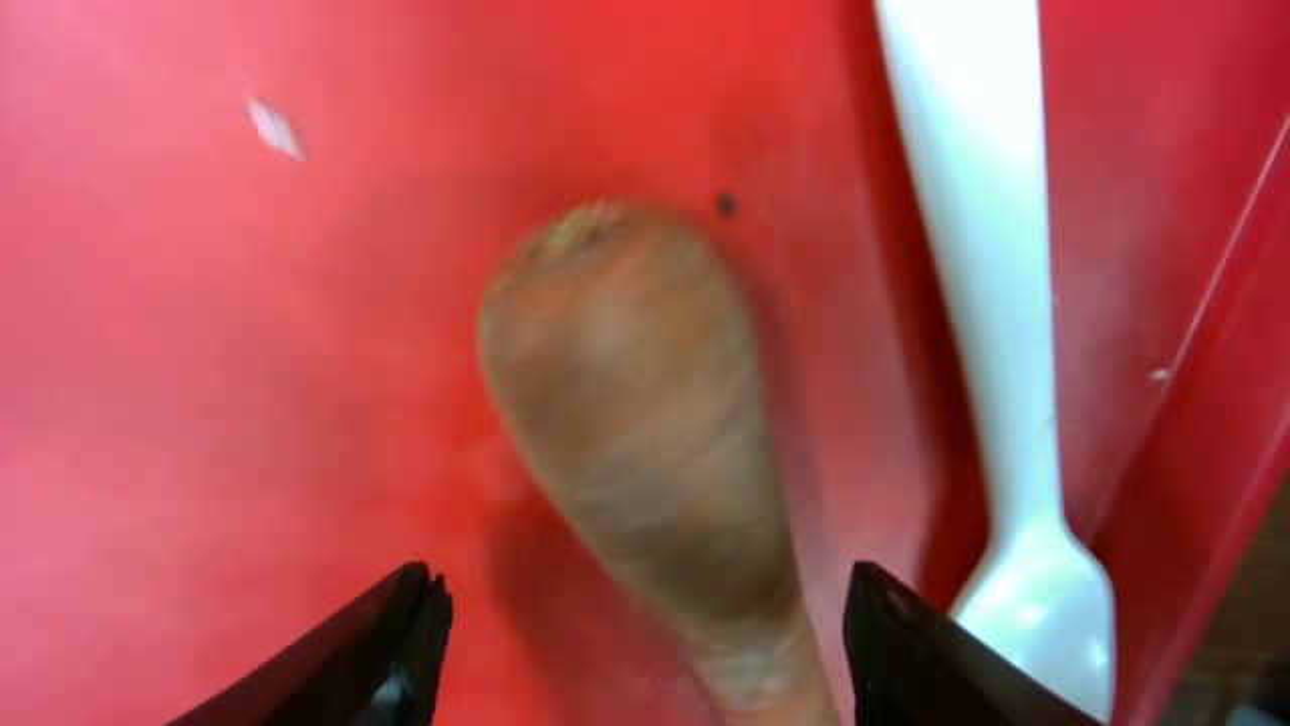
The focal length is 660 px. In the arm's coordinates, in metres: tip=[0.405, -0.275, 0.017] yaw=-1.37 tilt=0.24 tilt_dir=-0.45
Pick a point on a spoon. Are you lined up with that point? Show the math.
Spoon: pixel (960, 47)
Spot straight below the gripper: (634, 575)
Error right in the picture ≈ 0.046 m
Error up in the picture ≈ 0.077 m
Picture right, in the arm's axes = (cos(yaw), sin(yaw)) = (cos(-1.37), sin(-1.37)) = (0.199, -0.980)
Picture up, in the arm's axes = (-sin(yaw), cos(yaw)) = (0.980, 0.199)
Move = error right × picture right + error up × picture up = 0.046 × (0.199, -0.980) + 0.077 × (0.980, 0.199) = (0.085, -0.030) m
New position = tip + move = (0.405, -0.275) + (0.085, -0.030) = (0.490, -0.305) m
Distance to move = √(0.085² + (-0.030)²) = 0.090 m
Lined up (within 0.02 m)? 0.090 ≥ 0.02, so no
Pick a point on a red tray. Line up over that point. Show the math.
Red tray: pixel (256, 450)
Spot straight below the gripper: (634, 575)
Error right in the picture ≈ -0.058 m
Error up in the picture ≈ 0.017 m
Picture right, in the arm's axes = (cos(yaw), sin(yaw)) = (cos(-1.37), sin(-1.37)) = (0.199, -0.980)
Picture up, in the arm's axes = (-sin(yaw), cos(yaw)) = (0.980, 0.199)
Move = error right × picture right + error up × picture up = -0.058 × (0.199, -0.980) + 0.017 × (0.980, 0.199) = (0.005, 0.060) m
New position = tip + move = (0.405, -0.275) + (0.005, 0.060) = (0.410, -0.215) m
Distance to move = √(0.005² + 0.060²) = 0.060 m
Lined up before the move (within 0.02 m)? 0.060 ≥ 0.02, so no
